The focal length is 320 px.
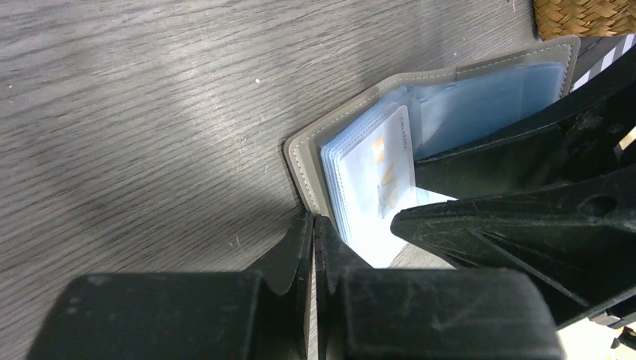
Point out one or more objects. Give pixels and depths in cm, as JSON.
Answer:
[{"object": "grey cover", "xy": [307, 161], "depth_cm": 13.8}]

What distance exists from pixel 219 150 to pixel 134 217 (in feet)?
0.11

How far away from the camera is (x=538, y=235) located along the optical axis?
0.400 ft

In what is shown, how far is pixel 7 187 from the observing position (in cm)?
8.0

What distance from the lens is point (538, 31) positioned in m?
0.26

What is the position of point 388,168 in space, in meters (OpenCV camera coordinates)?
(0.034, -0.006, 0.158)

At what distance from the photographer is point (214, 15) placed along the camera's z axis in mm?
100

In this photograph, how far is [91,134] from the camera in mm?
88

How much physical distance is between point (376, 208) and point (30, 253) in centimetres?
13.1

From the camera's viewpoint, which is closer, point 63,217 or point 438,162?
point 63,217

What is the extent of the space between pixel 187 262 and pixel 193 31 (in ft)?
0.26

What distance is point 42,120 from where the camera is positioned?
80 mm

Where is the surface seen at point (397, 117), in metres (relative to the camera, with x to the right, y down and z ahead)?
(0.037, -0.030, 0.151)

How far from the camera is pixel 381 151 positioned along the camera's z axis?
5.94 inches

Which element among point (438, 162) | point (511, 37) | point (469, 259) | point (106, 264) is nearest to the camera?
point (106, 264)

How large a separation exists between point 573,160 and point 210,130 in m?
0.15

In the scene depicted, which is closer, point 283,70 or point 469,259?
point 283,70

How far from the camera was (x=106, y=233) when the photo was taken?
0.10 meters
